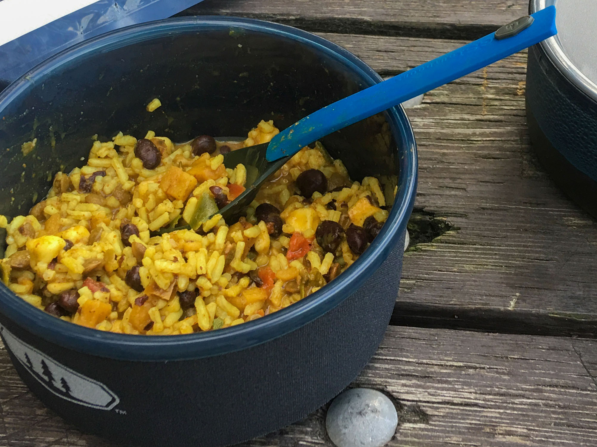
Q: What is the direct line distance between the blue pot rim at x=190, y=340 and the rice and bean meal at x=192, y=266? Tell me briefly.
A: Best guess: 2.5 inches.
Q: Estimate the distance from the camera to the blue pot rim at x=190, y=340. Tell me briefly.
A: Looks like 10.5 inches.
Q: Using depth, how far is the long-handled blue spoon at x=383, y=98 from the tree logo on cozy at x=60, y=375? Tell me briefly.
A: It's about 5.0 inches.
